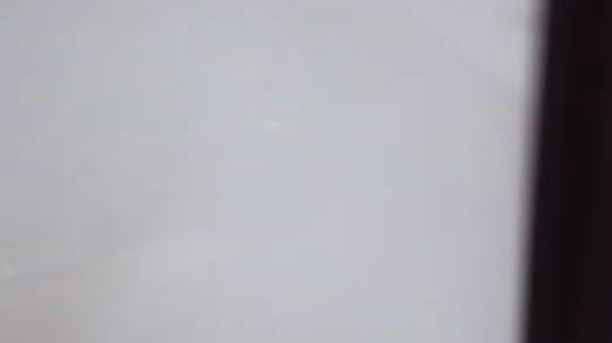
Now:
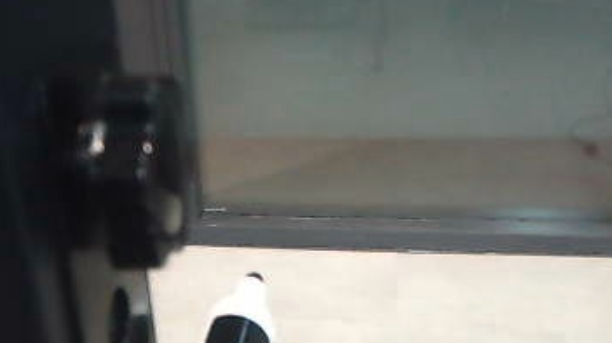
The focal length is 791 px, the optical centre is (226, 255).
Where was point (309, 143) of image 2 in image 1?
hidden
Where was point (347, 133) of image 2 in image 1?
hidden
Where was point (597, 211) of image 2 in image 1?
hidden
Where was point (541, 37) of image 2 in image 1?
hidden
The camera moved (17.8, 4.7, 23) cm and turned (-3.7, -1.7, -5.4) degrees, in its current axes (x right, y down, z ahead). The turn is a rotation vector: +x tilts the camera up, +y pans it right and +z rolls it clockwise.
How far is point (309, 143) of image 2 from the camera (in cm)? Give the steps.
Same point in image 1: hidden, so can't triangulate
Estimated depth: about 183.0 cm
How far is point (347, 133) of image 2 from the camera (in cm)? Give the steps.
Same point in image 1: hidden, so can't triangulate
Estimated depth: about 180.3 cm
